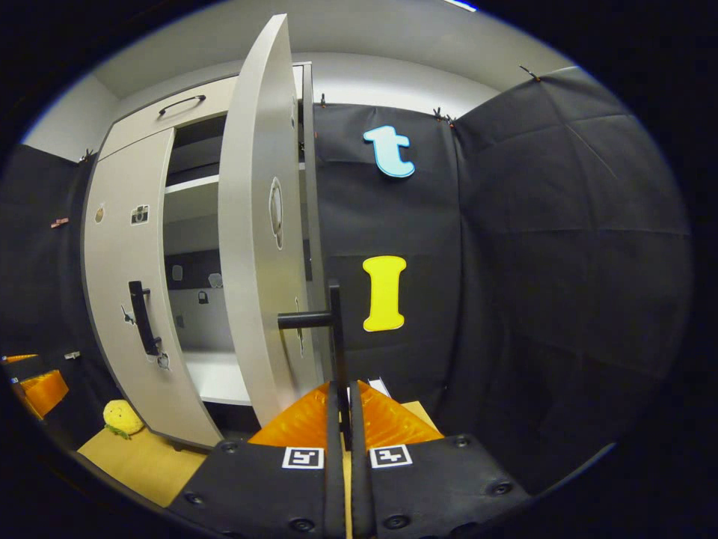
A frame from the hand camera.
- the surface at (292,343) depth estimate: 6.5 inches
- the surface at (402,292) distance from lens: 34.7 inches
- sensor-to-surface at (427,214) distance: 34.9 inches
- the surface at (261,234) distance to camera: 4.1 inches
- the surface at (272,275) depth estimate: 4.8 inches
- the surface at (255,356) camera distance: 3.7 inches
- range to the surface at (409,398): 36.5 inches
